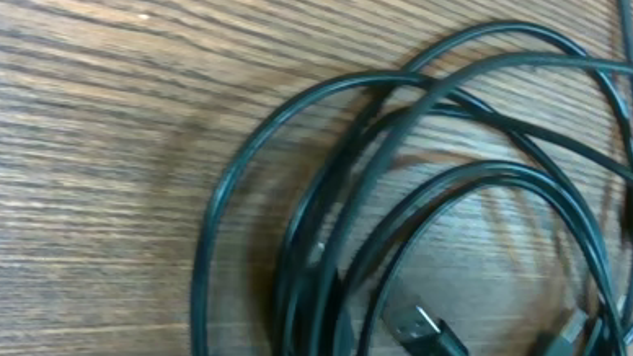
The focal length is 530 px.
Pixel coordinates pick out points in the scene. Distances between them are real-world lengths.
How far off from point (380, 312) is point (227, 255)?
0.048 m

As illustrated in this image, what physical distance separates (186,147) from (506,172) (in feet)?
0.310

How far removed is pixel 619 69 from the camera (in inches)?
7.03

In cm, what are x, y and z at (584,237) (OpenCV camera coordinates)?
(9.3, 2.0, 17.3)

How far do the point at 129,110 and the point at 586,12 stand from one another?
0.489 feet

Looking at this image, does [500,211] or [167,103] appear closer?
[167,103]

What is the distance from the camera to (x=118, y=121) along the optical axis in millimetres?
114

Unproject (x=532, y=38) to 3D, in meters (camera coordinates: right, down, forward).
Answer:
(0.068, -0.044, 0.164)

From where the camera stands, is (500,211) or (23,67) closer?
(23,67)

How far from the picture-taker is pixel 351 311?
14.3cm

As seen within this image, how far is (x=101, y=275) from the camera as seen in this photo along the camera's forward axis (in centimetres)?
11.5

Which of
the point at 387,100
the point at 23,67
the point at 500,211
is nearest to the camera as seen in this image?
the point at 23,67

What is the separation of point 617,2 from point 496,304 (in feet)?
0.379

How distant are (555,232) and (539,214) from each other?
0.011m

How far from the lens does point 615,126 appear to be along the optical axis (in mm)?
189

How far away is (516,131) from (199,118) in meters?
0.096

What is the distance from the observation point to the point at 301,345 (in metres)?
0.131

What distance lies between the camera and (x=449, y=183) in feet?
0.500

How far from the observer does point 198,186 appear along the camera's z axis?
4.81 inches

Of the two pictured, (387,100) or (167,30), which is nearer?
(167,30)

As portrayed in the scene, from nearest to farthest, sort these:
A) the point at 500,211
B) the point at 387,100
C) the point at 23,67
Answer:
the point at 23,67 < the point at 387,100 < the point at 500,211

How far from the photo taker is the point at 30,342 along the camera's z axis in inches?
4.33

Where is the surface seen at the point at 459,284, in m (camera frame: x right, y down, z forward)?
(0.045, 0.033, 0.160)
